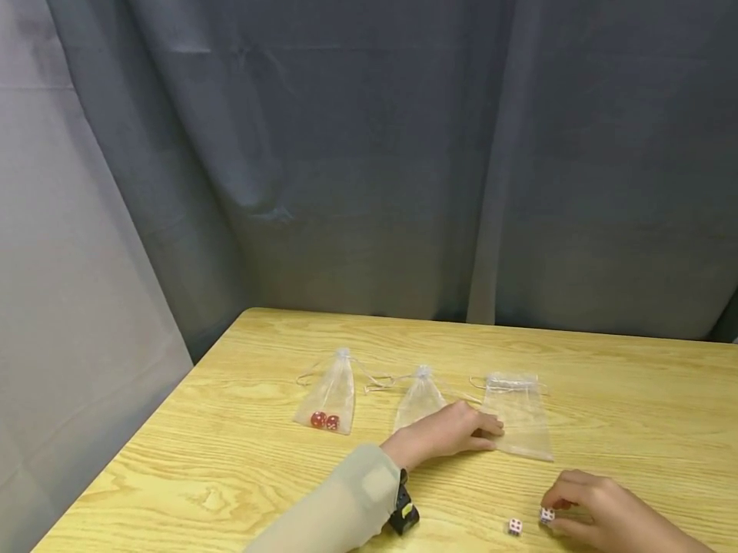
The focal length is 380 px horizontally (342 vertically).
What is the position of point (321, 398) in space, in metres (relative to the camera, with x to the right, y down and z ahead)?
(-0.069, 0.204, 0.575)

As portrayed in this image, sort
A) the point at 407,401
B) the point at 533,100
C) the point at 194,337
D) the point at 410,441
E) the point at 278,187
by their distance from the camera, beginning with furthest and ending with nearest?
the point at 194,337 > the point at 278,187 > the point at 407,401 > the point at 533,100 > the point at 410,441

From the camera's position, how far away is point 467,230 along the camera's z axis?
2.124 feet

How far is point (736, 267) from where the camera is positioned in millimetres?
590

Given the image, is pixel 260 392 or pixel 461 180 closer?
pixel 461 180

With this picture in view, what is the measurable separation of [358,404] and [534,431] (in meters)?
0.26

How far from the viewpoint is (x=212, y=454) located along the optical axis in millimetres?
537

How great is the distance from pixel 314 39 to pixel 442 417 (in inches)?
21.54

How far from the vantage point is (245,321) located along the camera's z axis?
2.657ft

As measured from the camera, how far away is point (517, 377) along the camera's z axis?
58.0 centimetres

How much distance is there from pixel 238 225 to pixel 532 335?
0.59 metres

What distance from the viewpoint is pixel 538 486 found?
17.58 inches

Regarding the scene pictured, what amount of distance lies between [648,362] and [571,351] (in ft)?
0.41

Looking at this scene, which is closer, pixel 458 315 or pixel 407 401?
pixel 407 401

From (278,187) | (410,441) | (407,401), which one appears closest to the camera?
(410,441)

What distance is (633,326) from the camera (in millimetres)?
686

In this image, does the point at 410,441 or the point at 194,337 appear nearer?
the point at 410,441

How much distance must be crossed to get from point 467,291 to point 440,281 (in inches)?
3.61

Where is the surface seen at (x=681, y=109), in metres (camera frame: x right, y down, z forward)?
(0.409, -0.244, 0.455)

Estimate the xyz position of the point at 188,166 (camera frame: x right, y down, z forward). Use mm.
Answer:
(-277, -189, 612)

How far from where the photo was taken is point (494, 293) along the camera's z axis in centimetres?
69.4

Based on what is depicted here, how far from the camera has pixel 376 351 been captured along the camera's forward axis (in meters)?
0.69

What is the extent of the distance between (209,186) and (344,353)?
375 millimetres
